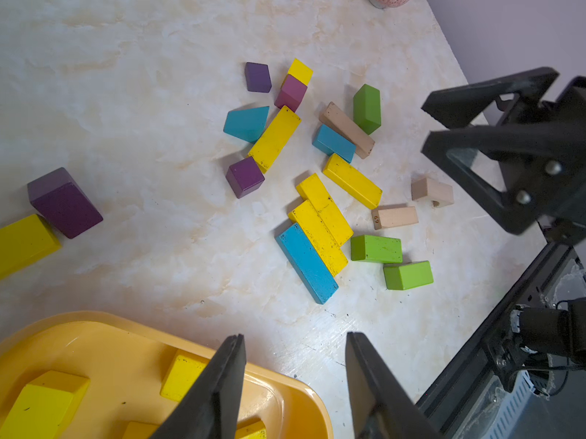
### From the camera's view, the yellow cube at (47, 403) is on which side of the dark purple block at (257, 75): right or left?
left

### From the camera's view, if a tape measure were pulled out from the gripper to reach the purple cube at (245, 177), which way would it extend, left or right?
left

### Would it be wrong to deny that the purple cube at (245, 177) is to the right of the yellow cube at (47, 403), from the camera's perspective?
yes

